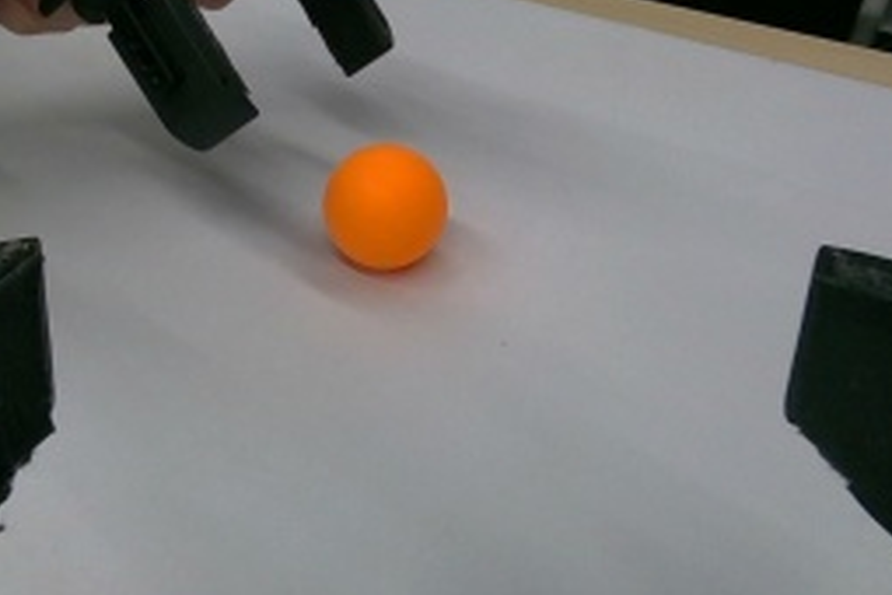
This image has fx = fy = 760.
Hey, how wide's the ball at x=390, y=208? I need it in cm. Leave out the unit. 4
